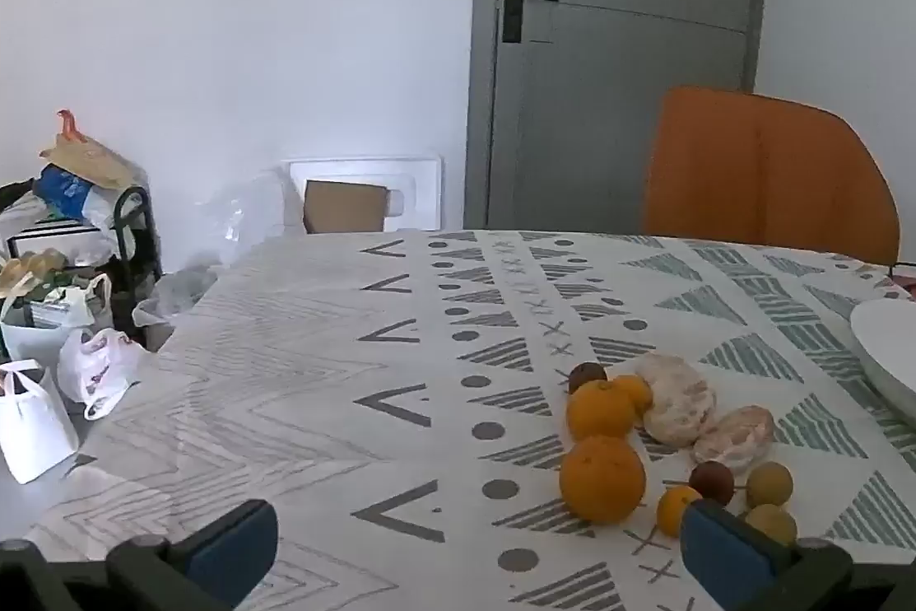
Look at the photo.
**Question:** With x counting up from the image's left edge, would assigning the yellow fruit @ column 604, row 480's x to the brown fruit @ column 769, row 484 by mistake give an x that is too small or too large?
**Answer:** too small

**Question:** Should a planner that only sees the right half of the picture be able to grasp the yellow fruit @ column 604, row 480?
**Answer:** yes

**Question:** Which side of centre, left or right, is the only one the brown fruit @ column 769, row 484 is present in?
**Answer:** right

